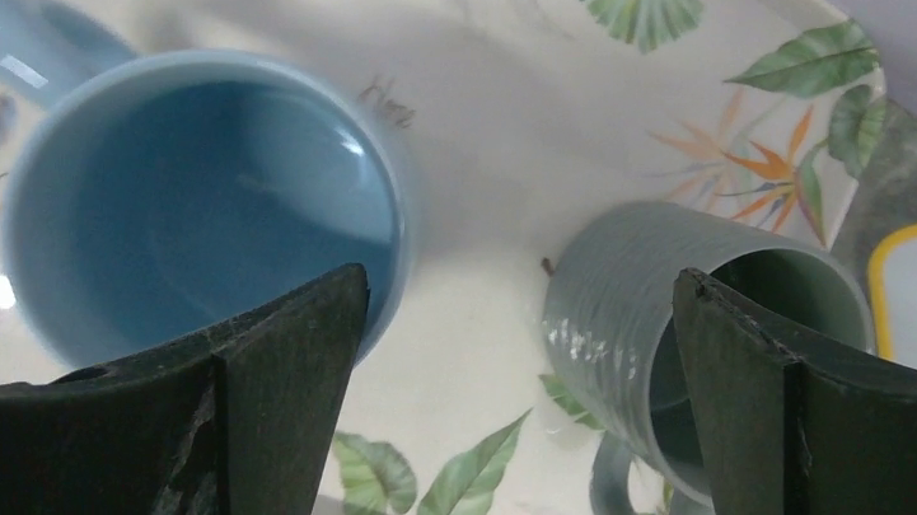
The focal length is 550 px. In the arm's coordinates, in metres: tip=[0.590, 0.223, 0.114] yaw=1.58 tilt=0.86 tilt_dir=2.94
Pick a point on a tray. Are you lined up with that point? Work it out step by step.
Tray: at (600, 64)
Going straight down, the gripper lands at: (480, 243)
Offset right in the picture ≈ 0.054 m
Offset up in the picture ≈ 0.079 m
Picture right, in the arm's axes = (cos(yaw), sin(yaw)) = (cos(1.58), sin(1.58)) = (-0.009, 1.000)
Picture up, in the arm's axes = (-sin(yaw), cos(yaw)) = (-1.000, -0.009)
Move = offset right × picture right + offset up × picture up = 0.054 × (-0.009, 1.000) + 0.079 × (-1.000, -0.009) = (-0.079, 0.053) m
Goal = tip + move = (0.590, 0.223) + (-0.079, 0.053) = (0.511, 0.276) m
Length of the move = √((-0.079)² + 0.053²) = 0.095 m
Lined up (within 0.02 m)? 0.095 ≥ 0.02, so no
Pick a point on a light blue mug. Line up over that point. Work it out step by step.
Light blue mug: at (207, 181)
Going straight down, the gripper lands at: (480, 243)
Offset right in the picture ≈ -0.097 m
Offset up in the picture ≈ 0.027 m
Picture right, in the arm's axes = (cos(yaw), sin(yaw)) = (cos(1.58), sin(1.58)) = (-0.009, 1.000)
Picture up, in the arm's axes = (-sin(yaw), cos(yaw)) = (-1.000, -0.009)
Move = offset right × picture right + offset up × picture up = -0.097 × (-0.009, 1.000) + 0.027 × (-1.000, -0.009) = (-0.026, -0.097) m
Goal = tip + move = (0.590, 0.223) + (-0.026, -0.097) = (0.564, 0.126) m
Length of the move = √((-0.026)² + (-0.097)²) = 0.100 m
Already lined up (within 0.02 m)? 0.100 ≥ 0.02, so no
